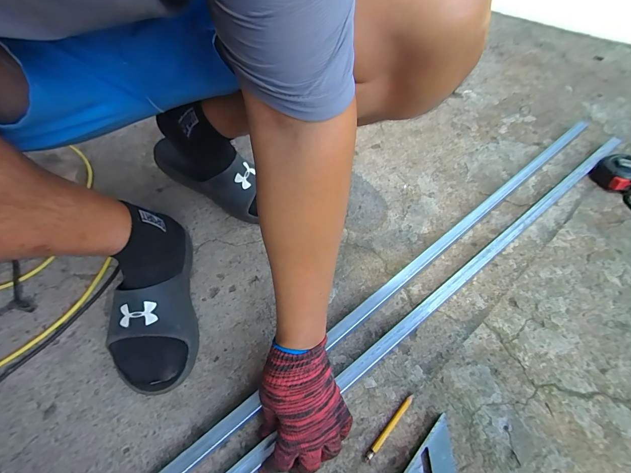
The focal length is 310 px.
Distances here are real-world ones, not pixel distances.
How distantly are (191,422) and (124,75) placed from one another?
41.7 centimetres

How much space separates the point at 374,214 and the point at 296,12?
0.442 meters

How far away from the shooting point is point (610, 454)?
34.0cm

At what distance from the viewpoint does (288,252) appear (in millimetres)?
287

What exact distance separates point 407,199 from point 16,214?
0.553 metres

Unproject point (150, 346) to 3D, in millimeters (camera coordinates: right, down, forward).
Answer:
(-220, 148, 424)

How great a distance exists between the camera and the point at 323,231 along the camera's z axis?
277 millimetres

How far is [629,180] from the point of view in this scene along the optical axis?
1.883 feet

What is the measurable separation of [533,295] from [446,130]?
0.433 m

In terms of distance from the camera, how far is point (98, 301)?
519mm

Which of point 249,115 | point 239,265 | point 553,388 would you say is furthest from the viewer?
point 239,265

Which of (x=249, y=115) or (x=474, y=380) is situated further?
(x=474, y=380)

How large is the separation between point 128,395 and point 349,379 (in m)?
0.299

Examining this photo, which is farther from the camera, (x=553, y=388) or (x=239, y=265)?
(x=239, y=265)

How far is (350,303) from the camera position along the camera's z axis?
49.0 centimetres

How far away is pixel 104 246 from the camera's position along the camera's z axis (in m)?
0.381

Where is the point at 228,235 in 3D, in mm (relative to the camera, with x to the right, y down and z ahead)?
(-158, 0, 582)

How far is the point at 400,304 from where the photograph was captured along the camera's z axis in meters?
0.482

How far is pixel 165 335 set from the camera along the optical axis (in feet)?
1.380

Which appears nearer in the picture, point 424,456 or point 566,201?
point 424,456

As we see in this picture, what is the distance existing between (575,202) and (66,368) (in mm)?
906

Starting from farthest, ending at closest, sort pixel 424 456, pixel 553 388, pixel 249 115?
pixel 553 388 → pixel 424 456 → pixel 249 115

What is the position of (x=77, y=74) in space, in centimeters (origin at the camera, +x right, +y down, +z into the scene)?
(-23.4, -15.9, 32.6)
